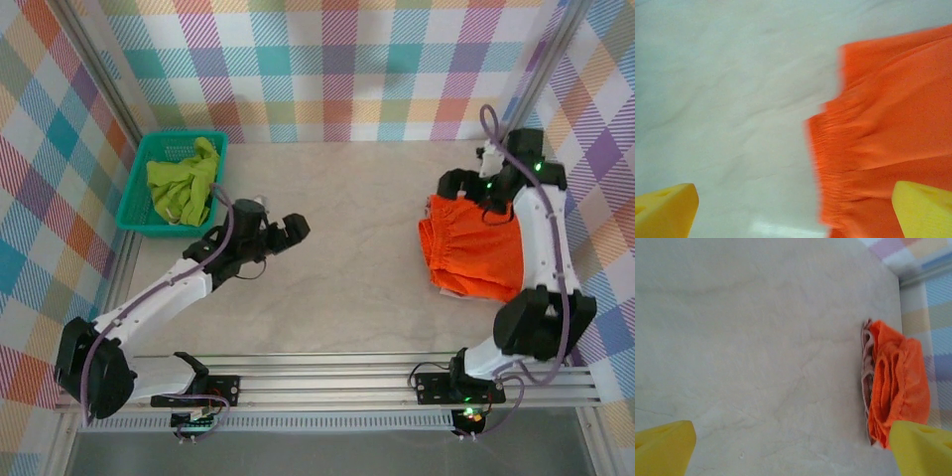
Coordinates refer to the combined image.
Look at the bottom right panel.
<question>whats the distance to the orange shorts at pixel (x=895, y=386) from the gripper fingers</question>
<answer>384 millimetres away.</answer>
